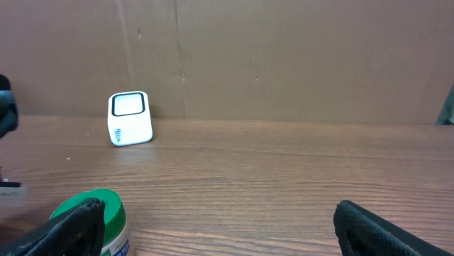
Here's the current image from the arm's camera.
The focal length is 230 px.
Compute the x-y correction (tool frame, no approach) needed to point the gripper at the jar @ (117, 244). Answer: To aim the arm at the jar @ (117, 244), jog it 10.9 cm left and 13.3 cm down.
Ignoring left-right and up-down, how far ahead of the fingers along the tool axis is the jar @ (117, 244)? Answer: The axial distance from the jaws to the jar @ (117, 244) is 8.8 cm.
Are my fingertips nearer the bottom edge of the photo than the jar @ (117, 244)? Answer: No.
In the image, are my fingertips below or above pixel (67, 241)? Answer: In the image, the fingertips are above pixel (67, 241).
